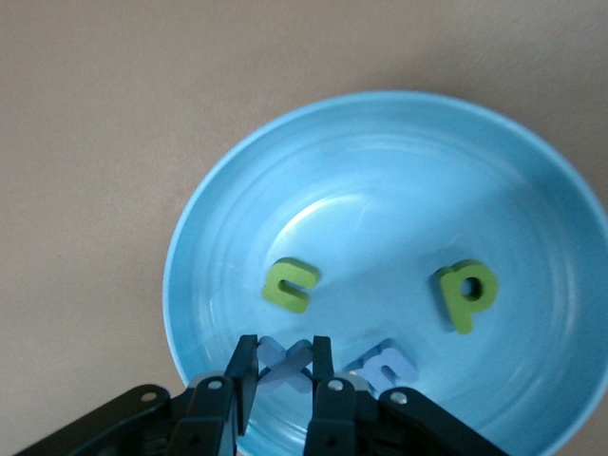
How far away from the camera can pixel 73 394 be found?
23.0 centimetres

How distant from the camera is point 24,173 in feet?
0.651

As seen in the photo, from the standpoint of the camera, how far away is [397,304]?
0.600ft

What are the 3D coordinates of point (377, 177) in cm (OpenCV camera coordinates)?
(3.3, -2.5, 17.0)

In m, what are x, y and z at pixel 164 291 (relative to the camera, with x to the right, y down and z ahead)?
(-0.067, 0.028, 0.172)

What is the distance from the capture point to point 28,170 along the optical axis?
0.198 meters

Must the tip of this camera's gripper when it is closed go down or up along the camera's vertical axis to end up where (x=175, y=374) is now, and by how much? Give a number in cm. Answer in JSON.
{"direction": "down", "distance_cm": 2.2}

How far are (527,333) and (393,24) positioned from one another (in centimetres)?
15.5

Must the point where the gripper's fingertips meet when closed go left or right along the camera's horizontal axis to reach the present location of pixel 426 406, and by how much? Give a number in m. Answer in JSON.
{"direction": "right", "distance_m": 0.045}

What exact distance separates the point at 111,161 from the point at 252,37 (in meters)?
0.095

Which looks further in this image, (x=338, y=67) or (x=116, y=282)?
(x=116, y=282)

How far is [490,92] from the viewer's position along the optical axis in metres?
0.160

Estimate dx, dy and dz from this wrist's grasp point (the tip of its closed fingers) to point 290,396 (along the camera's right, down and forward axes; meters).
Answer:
(0.001, 0.028, 0.037)

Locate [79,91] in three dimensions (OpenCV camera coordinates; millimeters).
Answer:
(-115, -71, 184)

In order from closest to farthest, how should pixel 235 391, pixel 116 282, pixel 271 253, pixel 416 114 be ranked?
pixel 235 391 < pixel 416 114 < pixel 271 253 < pixel 116 282

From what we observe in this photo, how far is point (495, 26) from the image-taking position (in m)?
0.153

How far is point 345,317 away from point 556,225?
103 mm

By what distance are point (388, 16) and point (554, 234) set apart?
118mm

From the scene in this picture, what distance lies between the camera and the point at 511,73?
0.157 metres

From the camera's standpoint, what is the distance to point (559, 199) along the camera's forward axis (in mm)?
147

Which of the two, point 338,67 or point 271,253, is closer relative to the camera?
point 338,67

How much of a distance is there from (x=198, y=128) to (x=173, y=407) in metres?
0.125

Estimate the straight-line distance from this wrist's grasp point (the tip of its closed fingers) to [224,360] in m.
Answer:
0.048

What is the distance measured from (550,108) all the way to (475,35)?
0.045 metres

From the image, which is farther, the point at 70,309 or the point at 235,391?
the point at 70,309

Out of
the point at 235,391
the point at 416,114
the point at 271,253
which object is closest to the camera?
the point at 235,391

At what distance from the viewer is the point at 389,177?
0.169 metres
